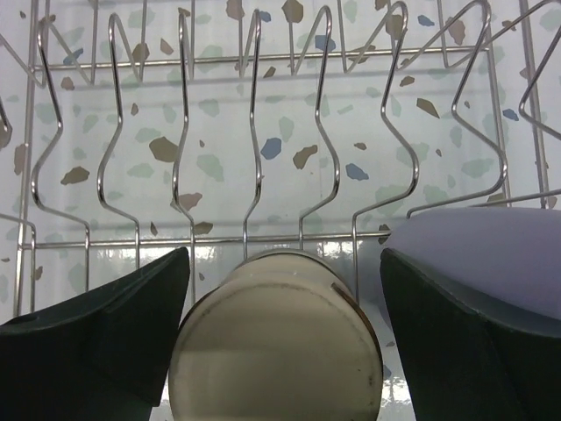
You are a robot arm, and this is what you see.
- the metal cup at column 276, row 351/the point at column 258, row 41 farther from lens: the point at column 258, row 41
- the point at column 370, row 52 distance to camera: 23.1 cm
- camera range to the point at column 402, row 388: 20.7 cm
